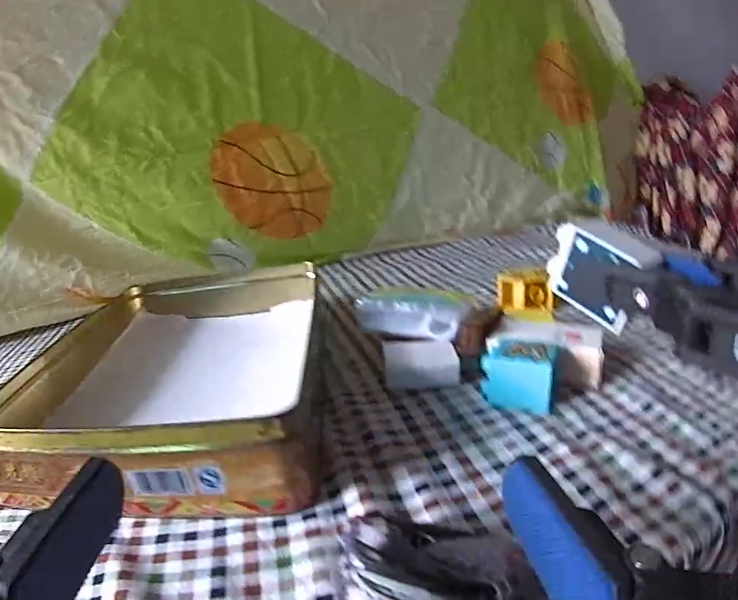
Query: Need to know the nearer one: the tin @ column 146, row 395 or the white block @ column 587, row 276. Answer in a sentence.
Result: Measured from the camera, the closer of the tin @ column 146, row 395 and the white block @ column 587, row 276 is the white block.
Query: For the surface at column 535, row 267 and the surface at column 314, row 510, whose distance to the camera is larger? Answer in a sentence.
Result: Comparing the surface at column 314, row 510 and the surface at column 535, row 267, the more distant object is the surface at column 535, row 267.
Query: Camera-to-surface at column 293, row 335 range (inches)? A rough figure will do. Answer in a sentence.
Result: In camera coordinates, the surface at column 293, row 335 has a depth of 15 in.
